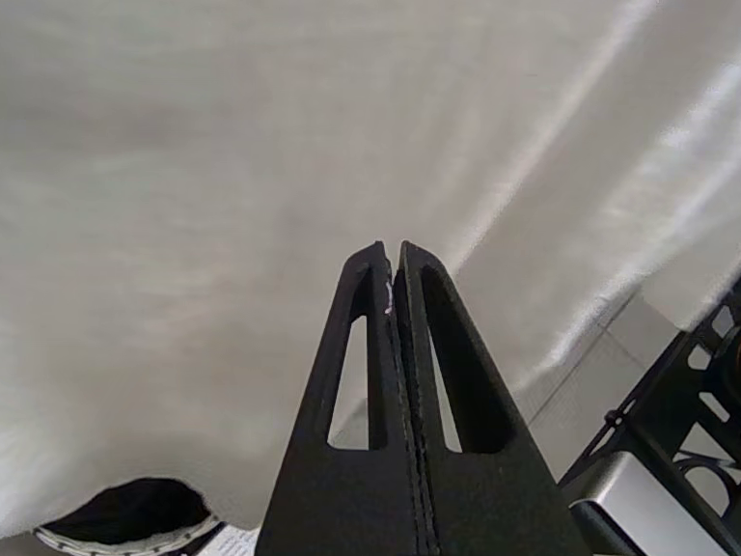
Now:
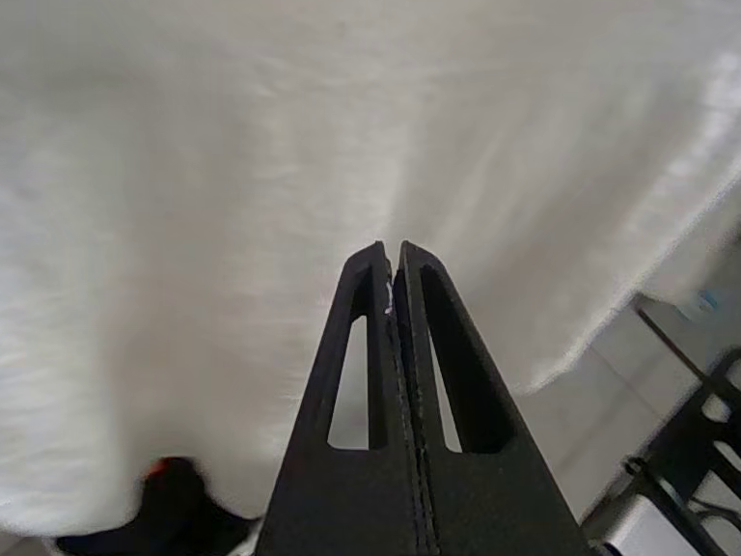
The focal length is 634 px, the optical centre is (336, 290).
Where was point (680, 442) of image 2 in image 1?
[663, 393]
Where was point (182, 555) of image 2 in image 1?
[159, 521]
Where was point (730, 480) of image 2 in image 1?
[712, 428]
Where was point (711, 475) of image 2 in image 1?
[695, 426]
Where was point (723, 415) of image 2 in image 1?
[704, 363]
